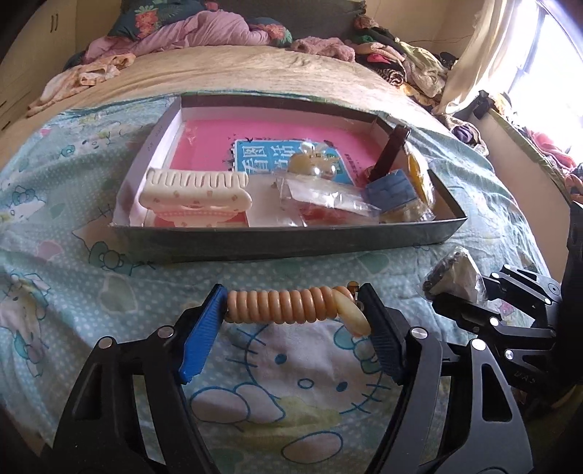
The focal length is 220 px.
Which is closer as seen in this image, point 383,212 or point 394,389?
point 394,389

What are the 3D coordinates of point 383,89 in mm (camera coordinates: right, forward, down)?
(373, 718, -576)

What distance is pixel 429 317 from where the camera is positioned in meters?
0.154

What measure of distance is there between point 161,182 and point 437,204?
0.270m

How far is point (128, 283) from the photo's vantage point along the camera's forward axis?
0.381 ft

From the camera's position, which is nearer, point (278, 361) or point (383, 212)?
point (278, 361)

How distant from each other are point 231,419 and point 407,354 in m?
0.099

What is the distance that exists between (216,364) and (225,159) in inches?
7.25

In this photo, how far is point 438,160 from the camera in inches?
12.83

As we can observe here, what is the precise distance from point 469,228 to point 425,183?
0.389 feet

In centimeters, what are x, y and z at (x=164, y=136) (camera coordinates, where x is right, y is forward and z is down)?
(-13.3, 19.3, -10.0)

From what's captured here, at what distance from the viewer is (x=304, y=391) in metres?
0.109

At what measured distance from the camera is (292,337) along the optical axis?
0.420ft

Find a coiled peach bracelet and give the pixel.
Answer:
(292, 305)

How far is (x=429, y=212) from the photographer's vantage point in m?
0.188

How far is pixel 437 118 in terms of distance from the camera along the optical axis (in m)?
1.274

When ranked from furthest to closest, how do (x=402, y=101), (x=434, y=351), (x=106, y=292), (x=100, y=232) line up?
(x=402, y=101) → (x=100, y=232) → (x=106, y=292) → (x=434, y=351)

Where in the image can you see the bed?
[55, 182]

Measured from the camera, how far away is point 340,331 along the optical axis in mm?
137
